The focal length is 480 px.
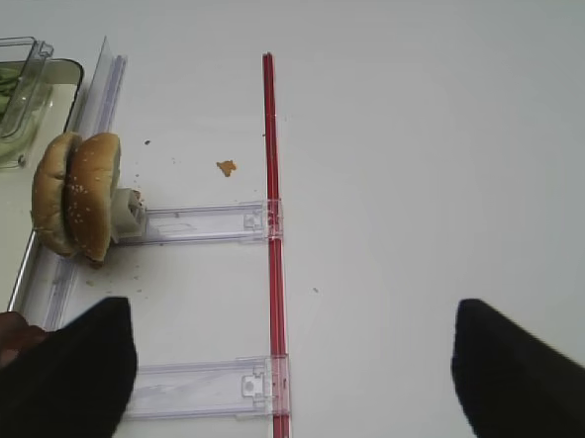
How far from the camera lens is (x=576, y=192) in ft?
1.373

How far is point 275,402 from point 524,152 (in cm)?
31.4

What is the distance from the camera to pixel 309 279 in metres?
0.375

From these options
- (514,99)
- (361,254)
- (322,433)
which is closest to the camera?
(322,433)

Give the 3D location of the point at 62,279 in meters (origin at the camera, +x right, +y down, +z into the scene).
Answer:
(-0.176, 0.046, 0.377)

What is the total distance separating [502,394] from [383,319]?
0.867ft

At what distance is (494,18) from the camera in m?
0.563

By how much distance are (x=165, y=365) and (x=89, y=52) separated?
0.377m

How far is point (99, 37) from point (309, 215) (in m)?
0.347

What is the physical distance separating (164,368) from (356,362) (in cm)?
13.2

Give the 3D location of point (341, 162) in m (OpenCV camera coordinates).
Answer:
(0.046, -0.052, 0.442)

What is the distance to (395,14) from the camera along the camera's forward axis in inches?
22.58

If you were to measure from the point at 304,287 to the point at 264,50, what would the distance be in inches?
11.68

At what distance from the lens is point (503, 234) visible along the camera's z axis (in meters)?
0.395

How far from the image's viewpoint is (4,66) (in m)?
0.486

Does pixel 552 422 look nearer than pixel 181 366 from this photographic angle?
Yes

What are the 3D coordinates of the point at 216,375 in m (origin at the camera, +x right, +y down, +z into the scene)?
(-0.052, 0.106, 0.334)

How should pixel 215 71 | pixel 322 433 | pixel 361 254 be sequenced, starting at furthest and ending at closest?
pixel 215 71, pixel 361 254, pixel 322 433

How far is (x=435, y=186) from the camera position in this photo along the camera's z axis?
1.395 ft

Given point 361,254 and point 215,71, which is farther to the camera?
point 215,71

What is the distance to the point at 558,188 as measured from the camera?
0.421m

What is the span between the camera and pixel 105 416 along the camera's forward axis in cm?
10.5

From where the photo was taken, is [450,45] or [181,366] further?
[450,45]
